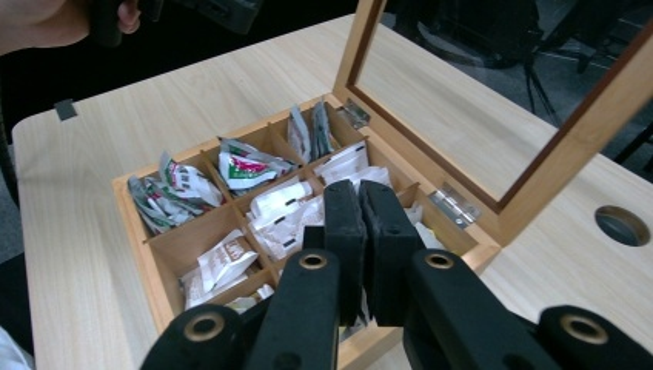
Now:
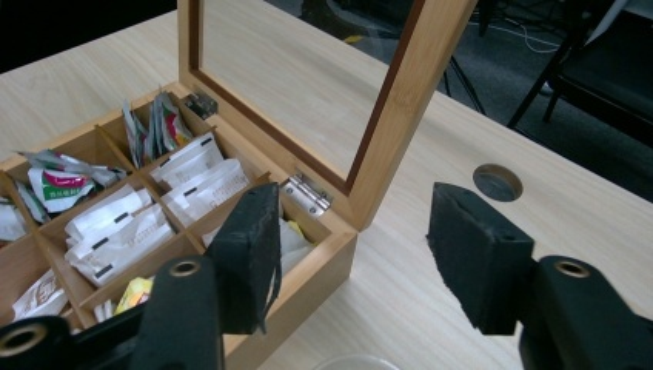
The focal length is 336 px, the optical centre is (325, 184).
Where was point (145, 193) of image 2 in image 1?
[307, 185]
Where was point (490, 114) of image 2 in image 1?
hidden
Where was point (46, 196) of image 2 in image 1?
[230, 175]
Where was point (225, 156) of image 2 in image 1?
[370, 163]
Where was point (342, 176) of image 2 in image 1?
[493, 195]
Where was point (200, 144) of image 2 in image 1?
[355, 149]
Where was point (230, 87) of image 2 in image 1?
[385, 104]
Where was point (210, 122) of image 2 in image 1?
[362, 132]
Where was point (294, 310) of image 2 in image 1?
hidden
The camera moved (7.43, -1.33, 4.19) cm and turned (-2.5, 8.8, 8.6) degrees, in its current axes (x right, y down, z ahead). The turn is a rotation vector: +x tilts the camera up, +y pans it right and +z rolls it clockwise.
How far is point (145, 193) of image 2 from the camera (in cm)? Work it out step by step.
Same point in image 1: (307, 185)
Lens distortion: small
Corrected for the turn = (307, 185) rotated by (2.5, -8.8, -8.6) degrees = (254, 177)
Parallax in x = 254 - 145 = 109 px
Pixels from centre = 254 - 325 = -71 px
Depth = (focal length * move right - pixels from centre * move ahead) / parallax = (336 * 7.43 - (-71) * 4.19) / 109 = (2496.48 - (-297.49)) / 109 = 2793.97 / 109 = 25.6 cm
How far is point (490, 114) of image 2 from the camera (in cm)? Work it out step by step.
Same point in image 1: hidden, so can't triangulate
Depth by eye ≈ 134.5 cm
